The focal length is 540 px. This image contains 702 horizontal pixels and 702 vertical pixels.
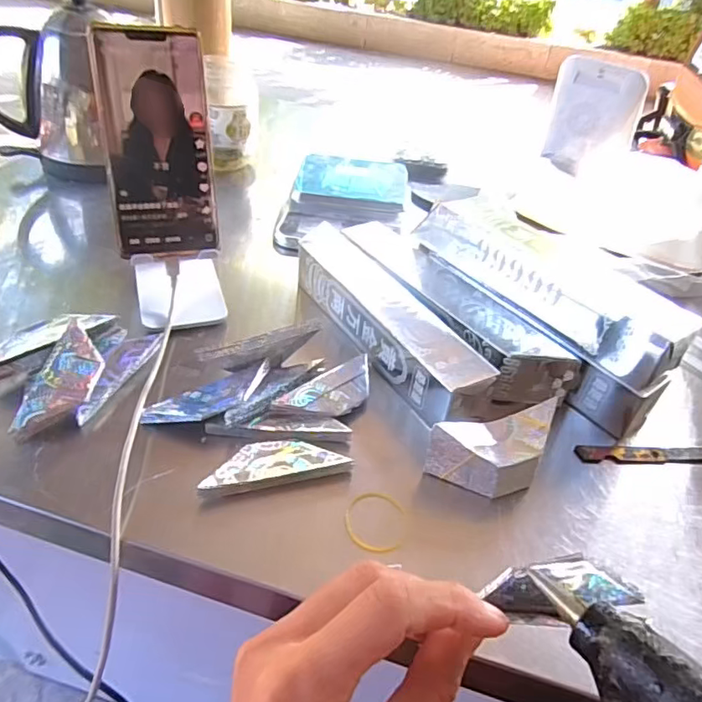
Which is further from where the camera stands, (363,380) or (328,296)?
(328,296)

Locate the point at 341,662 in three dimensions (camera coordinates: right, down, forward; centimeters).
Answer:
(-0.3, 9.8, 17.1)

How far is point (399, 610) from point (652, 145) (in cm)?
276.7

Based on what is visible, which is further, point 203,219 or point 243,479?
point 203,219

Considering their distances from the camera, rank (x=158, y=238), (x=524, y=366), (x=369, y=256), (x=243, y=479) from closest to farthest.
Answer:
(x=243, y=479) → (x=524, y=366) → (x=158, y=238) → (x=369, y=256)

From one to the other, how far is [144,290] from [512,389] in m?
0.293

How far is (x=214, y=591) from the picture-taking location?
294 millimetres

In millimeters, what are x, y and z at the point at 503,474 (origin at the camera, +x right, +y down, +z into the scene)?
(88, 72, 315)

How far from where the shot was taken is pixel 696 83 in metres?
2.203

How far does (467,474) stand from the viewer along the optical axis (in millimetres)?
322

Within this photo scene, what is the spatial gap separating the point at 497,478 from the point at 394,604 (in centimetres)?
15.7

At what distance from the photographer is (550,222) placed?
2.012 ft

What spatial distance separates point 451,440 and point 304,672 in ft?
0.550

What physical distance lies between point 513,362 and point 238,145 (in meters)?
0.423

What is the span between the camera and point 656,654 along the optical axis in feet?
0.514

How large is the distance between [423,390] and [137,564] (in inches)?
7.62

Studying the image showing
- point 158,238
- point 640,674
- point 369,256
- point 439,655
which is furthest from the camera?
point 369,256

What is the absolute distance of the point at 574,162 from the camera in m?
0.684

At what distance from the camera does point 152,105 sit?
14.93 inches

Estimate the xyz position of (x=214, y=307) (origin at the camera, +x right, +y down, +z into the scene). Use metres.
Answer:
(-0.107, -0.035, 0.427)

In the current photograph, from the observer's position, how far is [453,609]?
17.9cm

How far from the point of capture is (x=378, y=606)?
6.91 inches

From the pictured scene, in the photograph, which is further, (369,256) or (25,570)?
(25,570)
